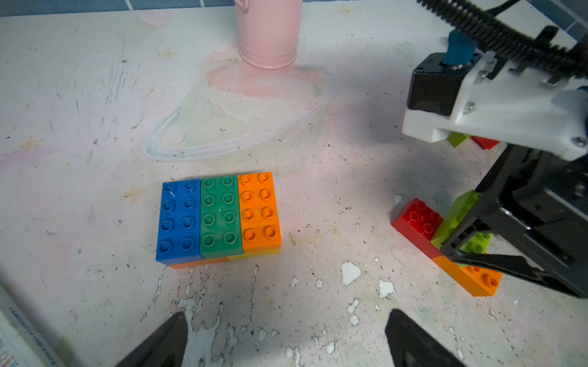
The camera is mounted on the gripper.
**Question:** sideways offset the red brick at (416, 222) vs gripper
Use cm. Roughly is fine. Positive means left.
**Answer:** -13

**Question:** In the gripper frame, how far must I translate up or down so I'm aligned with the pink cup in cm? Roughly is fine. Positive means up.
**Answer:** +15

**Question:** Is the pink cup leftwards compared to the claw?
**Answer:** Yes.

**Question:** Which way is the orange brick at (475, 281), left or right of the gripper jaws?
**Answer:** right

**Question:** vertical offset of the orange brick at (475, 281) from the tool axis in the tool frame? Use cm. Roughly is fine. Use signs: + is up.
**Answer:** -5

